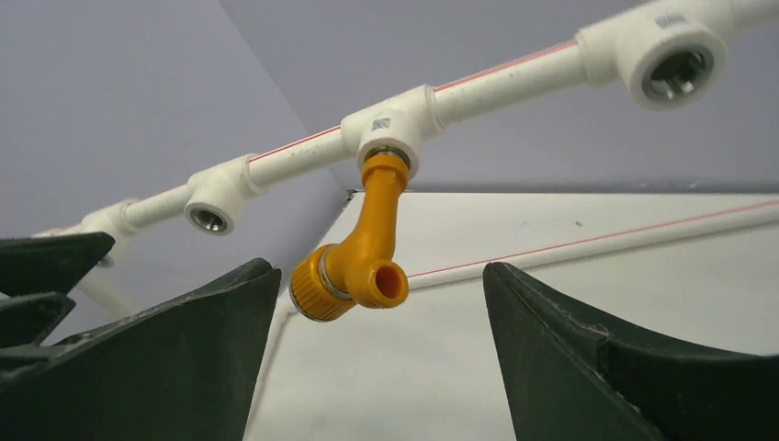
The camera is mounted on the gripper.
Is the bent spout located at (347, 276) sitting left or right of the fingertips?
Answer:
left
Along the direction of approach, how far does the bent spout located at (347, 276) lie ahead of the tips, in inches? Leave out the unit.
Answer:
0.7
